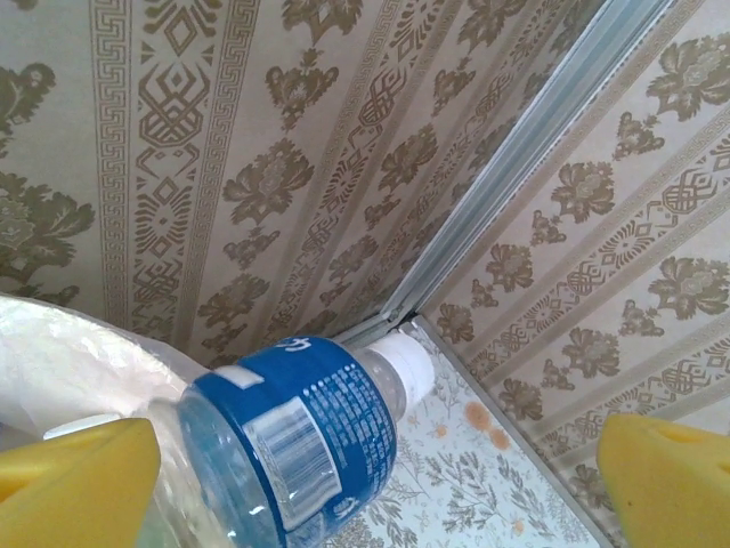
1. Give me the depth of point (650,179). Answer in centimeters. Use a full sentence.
The range from the camera to point (650,179) is 43.4cm.
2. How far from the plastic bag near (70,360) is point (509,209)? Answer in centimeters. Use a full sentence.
Between point (509,209) and the plastic bag near (70,360), the distance is 48.5cm.
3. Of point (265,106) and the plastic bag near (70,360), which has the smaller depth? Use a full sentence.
Of the two, point (265,106) and the plastic bag near (70,360), the one nearest the camera is the plastic bag near (70,360).
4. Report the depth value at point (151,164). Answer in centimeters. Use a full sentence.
In camera coordinates, point (151,164) has a depth of 22.3cm.
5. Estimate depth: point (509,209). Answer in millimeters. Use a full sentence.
Relative to the camera, point (509,209) sits at a depth of 550mm.
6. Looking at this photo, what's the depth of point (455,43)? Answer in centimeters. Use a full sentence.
The distance between the lens and point (455,43) is 29.9cm.
